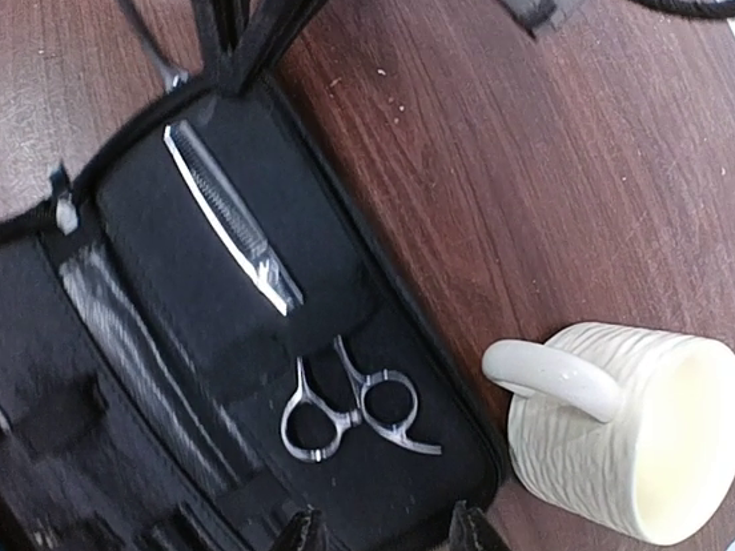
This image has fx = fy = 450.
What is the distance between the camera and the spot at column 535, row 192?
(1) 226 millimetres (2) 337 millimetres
(1)
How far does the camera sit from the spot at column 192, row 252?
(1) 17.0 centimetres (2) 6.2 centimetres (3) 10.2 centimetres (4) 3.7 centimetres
(1)
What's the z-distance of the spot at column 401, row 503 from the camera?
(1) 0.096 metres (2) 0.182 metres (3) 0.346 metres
(2)
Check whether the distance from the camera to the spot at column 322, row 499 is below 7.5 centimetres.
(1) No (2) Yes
(1)
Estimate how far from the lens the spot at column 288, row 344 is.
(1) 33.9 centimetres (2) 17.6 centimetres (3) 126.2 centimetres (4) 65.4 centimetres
(2)
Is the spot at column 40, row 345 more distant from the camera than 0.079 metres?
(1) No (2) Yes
(2)
